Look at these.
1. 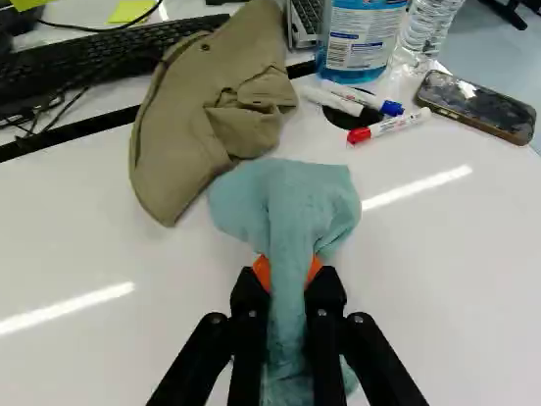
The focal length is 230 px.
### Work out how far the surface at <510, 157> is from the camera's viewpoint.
0.286 m.

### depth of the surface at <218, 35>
0.374 m.

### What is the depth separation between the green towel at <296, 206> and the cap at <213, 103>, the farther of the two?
0.177 m.

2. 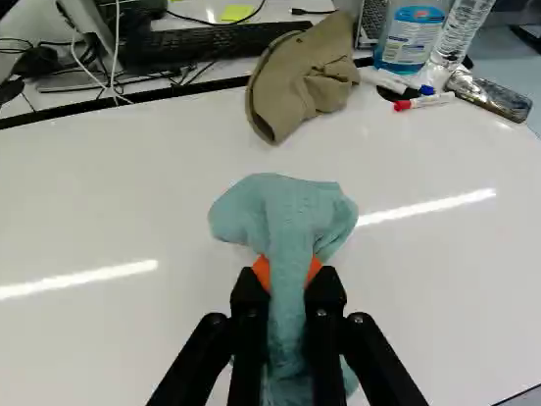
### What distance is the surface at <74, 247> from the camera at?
0.328 m.

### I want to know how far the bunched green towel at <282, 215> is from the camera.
0.135 m.

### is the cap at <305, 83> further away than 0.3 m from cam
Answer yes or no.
Yes.

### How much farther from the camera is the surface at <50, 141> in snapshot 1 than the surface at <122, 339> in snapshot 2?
0.084 m.

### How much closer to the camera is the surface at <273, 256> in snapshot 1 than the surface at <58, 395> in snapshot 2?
0.110 m.

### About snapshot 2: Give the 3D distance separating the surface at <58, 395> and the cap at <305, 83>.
0.550 m.

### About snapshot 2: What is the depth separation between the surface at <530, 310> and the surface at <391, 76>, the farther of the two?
0.226 m.

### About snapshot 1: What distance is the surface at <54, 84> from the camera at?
0.368 m.

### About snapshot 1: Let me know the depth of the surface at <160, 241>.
0.261 m.

